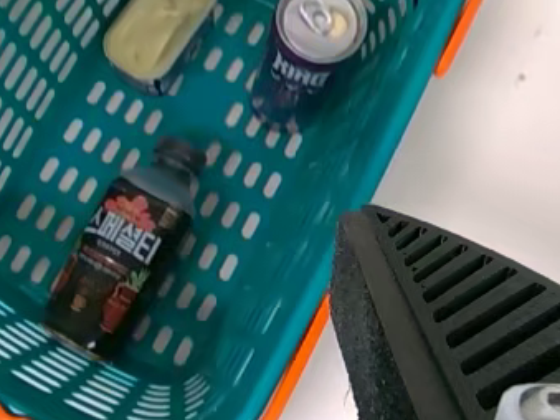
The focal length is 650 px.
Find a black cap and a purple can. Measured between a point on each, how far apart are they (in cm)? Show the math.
Black cap: pixel (177, 151), depth ≈ 46.8 cm
Purple can: pixel (319, 17), depth ≈ 38.5 cm
Gap in the image plane ≈ 11.7 cm
Depth gap = 46.8 − 38.5 = 8.3 cm
Distance = √(gap in the image plane² + depth gap²) = √(11.7² + 8.3²) = 14.3 cm
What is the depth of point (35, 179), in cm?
52.2
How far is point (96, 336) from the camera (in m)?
0.429
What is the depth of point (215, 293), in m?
0.498
